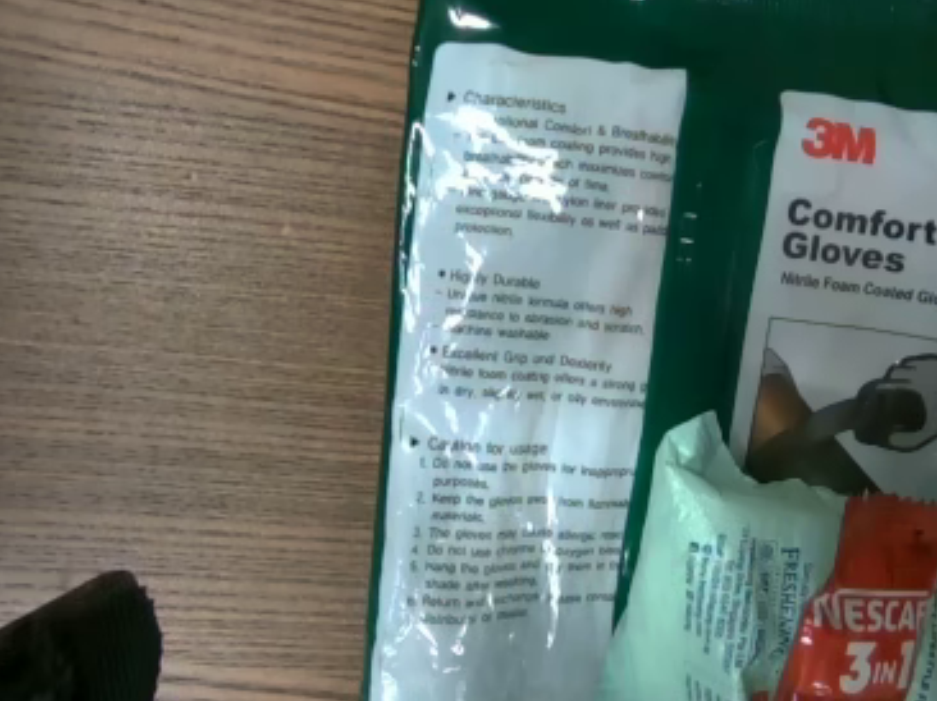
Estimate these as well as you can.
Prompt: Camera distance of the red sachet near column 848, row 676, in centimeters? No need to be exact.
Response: Roughly 13 cm.

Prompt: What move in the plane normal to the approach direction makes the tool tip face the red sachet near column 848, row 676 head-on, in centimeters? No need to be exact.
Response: Right: 4 cm, down: 4 cm.

